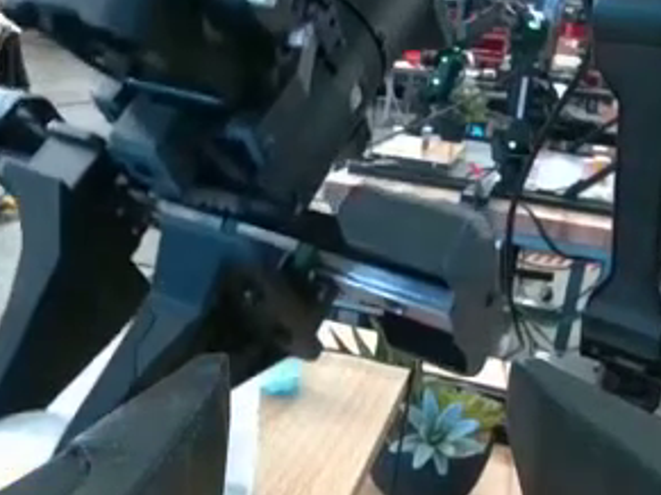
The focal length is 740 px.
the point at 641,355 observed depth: 612 mm
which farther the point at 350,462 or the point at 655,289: The point at 655,289
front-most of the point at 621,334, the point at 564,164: The point at 621,334
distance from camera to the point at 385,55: 222 mm
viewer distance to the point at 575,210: 1704 mm
